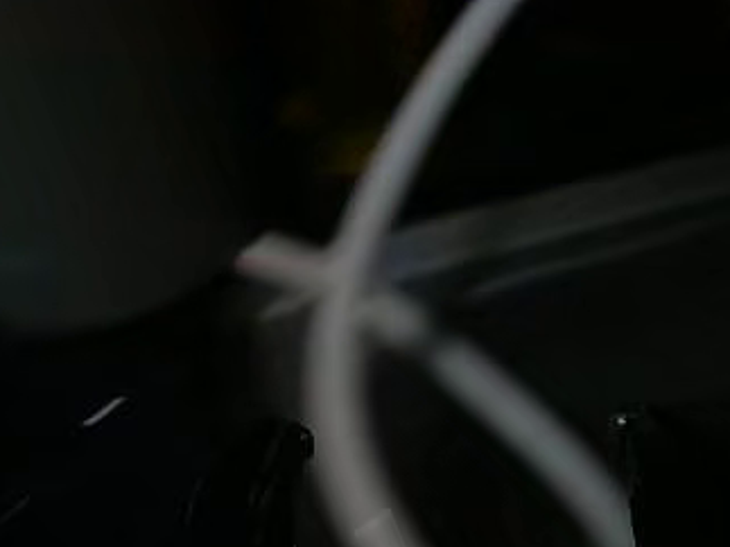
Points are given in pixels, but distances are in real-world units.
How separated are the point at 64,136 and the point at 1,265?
0.179 ft

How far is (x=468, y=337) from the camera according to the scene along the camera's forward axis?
34.9cm

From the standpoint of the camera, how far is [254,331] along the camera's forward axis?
319mm

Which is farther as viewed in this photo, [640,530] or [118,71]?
[118,71]

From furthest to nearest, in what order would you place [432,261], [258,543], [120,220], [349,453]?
[432,261] → [120,220] → [349,453] → [258,543]

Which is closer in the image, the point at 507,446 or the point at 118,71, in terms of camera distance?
the point at 118,71

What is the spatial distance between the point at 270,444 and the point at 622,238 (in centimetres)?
27.7

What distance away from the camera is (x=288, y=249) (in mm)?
325

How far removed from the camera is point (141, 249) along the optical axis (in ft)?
0.94

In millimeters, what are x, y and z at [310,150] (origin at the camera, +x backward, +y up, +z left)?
(-347, 46, 20)

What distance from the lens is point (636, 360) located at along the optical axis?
1.201ft

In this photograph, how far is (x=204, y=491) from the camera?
0.09 metres

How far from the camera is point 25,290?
0.29 m

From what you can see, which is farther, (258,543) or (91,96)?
(91,96)

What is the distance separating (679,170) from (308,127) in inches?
5.59

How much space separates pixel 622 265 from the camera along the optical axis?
35.1 cm

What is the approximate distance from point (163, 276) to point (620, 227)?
0.17 meters

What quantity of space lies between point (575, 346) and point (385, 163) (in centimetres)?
14.1

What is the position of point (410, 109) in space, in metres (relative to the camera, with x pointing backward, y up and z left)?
(-0.260, 0.046, -0.013)

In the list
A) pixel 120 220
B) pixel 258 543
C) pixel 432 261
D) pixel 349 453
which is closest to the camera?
pixel 258 543

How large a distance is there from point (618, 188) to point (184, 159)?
165 mm

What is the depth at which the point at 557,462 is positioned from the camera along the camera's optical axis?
1.001 feet

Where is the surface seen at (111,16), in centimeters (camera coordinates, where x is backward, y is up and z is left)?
(-24.9, 6.8, 6.7)
